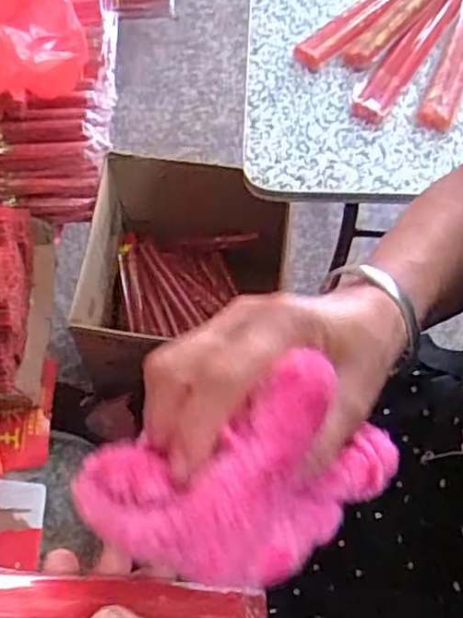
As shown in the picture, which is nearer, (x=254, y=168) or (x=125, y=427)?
(x=254, y=168)

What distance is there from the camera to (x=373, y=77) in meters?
0.761

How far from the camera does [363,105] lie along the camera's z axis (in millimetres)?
741

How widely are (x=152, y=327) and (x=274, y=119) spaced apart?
59.6 cm

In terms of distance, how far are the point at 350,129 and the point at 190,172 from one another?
47.4cm

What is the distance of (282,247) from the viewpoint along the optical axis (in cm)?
131.3

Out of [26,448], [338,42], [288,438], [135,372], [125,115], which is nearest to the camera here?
[288,438]

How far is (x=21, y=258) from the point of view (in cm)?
107.1

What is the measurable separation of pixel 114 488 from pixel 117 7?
4.368 feet

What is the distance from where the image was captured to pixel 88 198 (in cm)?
116.9

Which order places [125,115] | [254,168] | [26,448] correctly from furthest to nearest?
[125,115] → [26,448] → [254,168]

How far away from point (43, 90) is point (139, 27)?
593 millimetres

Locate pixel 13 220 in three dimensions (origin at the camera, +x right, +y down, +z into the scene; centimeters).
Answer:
(-33.7, -13.6, 105.9)

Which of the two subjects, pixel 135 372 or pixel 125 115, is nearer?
pixel 135 372

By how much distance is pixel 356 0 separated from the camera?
862 mm

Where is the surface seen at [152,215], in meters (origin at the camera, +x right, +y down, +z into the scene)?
(-0.140, -0.164, 1.215)

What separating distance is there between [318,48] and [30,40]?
0.535 meters

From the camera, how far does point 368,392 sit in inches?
11.15

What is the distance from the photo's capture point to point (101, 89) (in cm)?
123.8

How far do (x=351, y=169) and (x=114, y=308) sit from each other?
0.647 metres

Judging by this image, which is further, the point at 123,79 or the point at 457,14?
the point at 123,79

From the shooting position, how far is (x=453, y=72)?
2.522ft

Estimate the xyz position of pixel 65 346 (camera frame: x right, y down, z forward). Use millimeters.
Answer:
(-322, 74, 1315)
